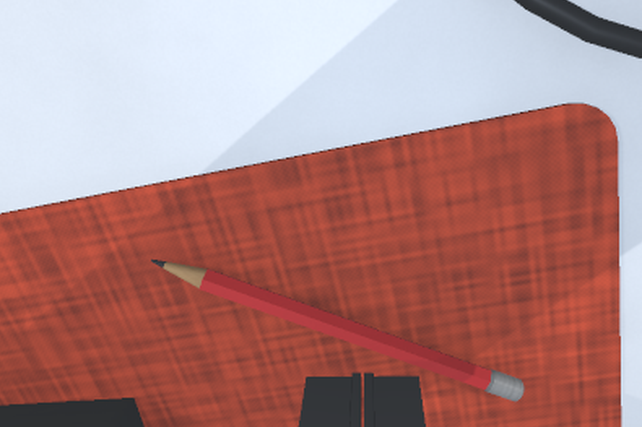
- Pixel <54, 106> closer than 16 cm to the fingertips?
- yes
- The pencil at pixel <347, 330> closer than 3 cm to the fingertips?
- yes
